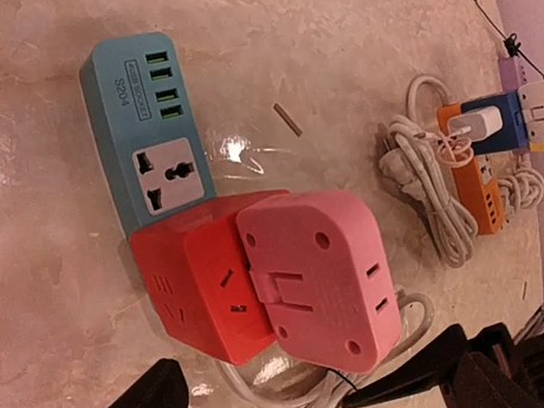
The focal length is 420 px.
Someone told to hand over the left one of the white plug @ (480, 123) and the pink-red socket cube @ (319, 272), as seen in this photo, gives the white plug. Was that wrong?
Yes

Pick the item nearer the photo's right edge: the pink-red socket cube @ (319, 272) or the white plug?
The white plug

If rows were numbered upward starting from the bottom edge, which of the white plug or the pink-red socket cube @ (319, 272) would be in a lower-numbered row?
The pink-red socket cube

